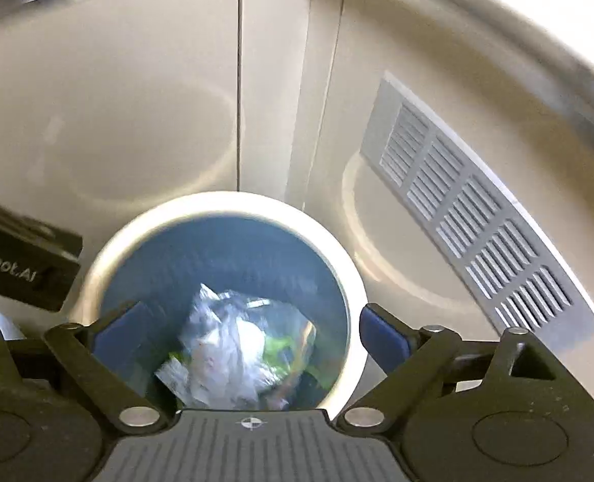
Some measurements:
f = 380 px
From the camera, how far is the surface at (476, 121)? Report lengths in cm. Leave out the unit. 21.5
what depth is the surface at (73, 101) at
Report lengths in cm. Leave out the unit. 24.9
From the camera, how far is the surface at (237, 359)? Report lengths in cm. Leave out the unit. 49.4
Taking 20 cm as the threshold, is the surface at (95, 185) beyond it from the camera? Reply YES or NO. YES
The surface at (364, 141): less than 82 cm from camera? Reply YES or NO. YES
